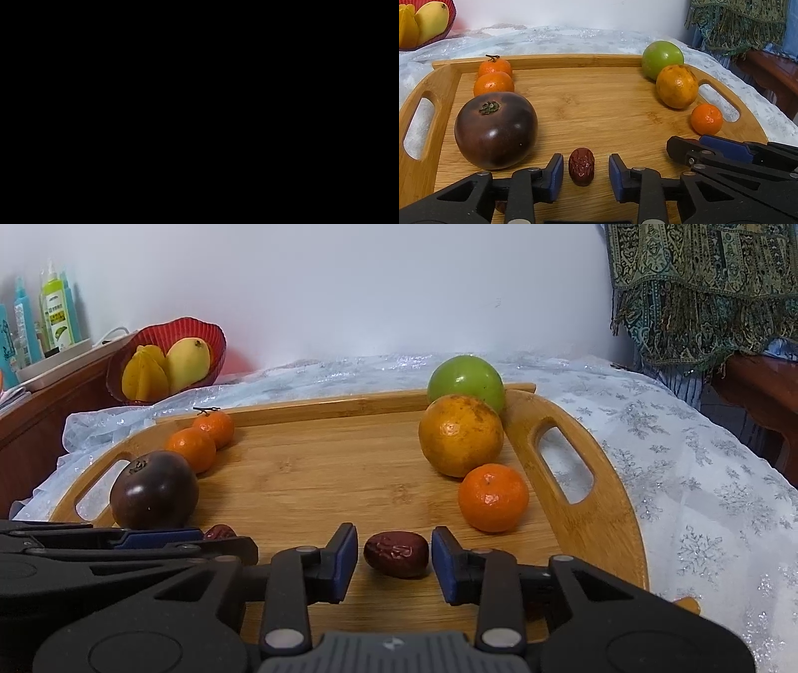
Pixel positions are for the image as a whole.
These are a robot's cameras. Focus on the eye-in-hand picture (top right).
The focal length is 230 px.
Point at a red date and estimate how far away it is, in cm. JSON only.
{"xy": [581, 166], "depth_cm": 15.7}
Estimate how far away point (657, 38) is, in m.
0.606
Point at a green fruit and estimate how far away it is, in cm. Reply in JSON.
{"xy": [663, 59], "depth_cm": 27.7}
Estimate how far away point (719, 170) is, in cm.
10.8
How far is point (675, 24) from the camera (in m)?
0.720
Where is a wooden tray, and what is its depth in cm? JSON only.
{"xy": [589, 106], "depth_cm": 24.3}
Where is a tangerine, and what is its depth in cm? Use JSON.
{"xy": [706, 118], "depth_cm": 21.4}
